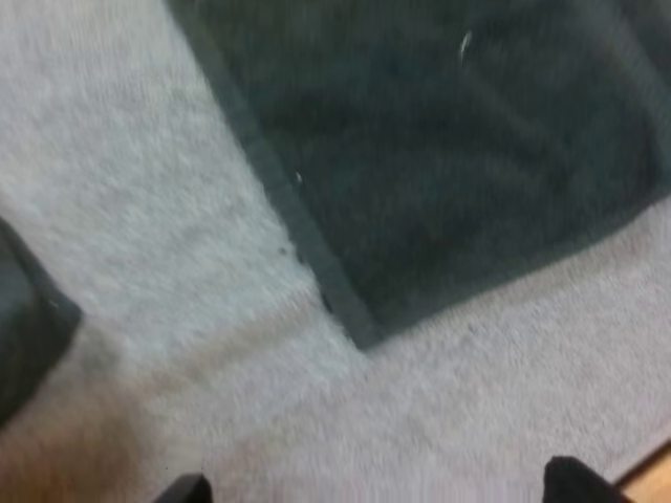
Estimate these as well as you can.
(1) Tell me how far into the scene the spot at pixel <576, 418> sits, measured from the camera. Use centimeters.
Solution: Roughly 32.4 cm from the viewpoint.
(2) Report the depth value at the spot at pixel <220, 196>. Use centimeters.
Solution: Close to 31.3 cm.
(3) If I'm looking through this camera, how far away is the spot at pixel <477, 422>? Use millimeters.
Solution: Estimated at 312 mm.
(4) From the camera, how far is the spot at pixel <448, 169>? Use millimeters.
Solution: The depth is 341 mm.
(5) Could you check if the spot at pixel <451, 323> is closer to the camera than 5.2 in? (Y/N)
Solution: N.
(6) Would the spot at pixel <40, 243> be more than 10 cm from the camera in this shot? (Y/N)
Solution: Y.
